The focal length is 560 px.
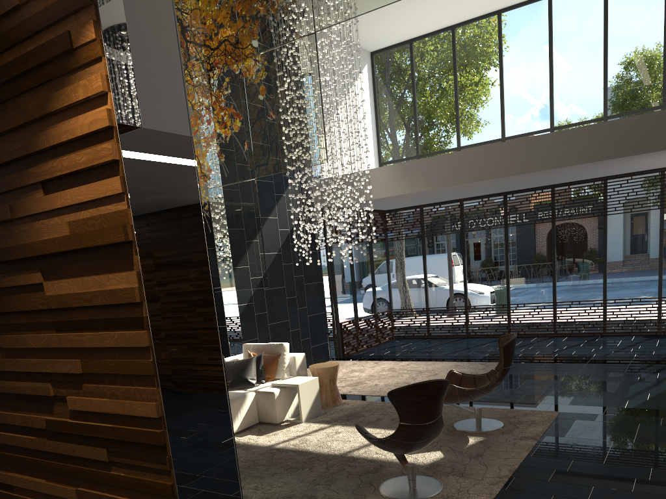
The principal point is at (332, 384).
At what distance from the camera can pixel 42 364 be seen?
211 centimetres

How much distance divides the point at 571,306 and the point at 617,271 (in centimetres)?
98

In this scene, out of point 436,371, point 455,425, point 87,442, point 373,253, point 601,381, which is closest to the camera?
point 87,442

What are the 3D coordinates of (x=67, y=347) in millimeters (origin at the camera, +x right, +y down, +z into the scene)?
(-948, -132, 2002)

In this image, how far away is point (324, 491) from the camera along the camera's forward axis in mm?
4431

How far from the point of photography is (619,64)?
367 inches

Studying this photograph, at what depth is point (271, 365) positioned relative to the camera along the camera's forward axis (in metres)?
6.92

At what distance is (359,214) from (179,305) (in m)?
9.80

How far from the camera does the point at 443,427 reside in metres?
4.13

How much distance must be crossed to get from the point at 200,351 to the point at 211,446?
346 mm

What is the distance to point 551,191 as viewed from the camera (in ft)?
33.5

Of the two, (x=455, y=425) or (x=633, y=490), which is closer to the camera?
(x=633, y=490)

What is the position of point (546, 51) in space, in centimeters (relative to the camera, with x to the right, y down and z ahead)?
(374, -583, 983)

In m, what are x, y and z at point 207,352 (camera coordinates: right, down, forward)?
(-0.45, -0.11, 2.00)

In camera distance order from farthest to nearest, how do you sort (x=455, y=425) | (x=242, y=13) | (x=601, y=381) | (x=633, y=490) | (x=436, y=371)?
(x=436, y=371) → (x=601, y=381) → (x=455, y=425) → (x=633, y=490) → (x=242, y=13)

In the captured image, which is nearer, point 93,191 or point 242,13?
point 93,191

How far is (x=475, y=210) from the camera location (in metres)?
11.1

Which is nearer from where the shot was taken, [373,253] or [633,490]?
[633,490]

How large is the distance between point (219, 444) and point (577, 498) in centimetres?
286

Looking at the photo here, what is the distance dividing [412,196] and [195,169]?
8.55 meters

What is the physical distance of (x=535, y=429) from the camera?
17.8 ft

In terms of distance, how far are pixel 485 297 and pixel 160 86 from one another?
10287 millimetres

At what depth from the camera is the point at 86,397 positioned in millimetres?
2032
